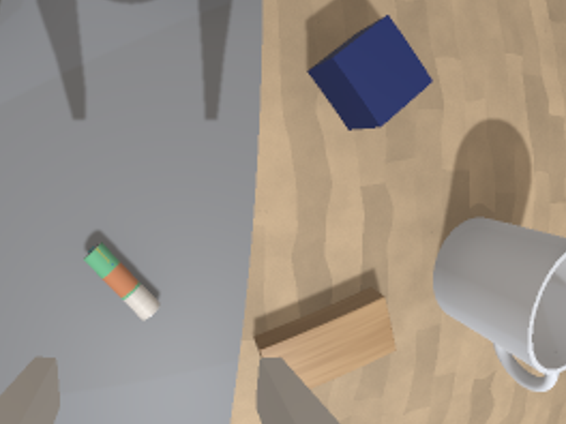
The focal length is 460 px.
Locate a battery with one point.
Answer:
(123,281)

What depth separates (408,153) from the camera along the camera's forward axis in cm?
29.1

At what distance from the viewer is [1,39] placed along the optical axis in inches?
8.55

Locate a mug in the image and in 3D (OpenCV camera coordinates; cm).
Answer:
(509, 288), at (12.7, 4.1, 23.4)

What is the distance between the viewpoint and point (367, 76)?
0.232 metres

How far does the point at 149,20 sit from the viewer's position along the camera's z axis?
239 millimetres

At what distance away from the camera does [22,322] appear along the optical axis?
24.2 cm

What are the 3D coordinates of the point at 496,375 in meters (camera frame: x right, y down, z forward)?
(0.183, 0.131, 0.341)

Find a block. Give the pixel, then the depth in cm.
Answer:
(333,339), 27.2 cm

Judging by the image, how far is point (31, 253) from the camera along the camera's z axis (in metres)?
0.239

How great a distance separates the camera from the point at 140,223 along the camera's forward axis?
0.830ft

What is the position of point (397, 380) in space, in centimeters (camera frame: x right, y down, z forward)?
(8.8, 11.8, 31.4)

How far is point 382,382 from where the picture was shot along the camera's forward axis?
31.1 centimetres
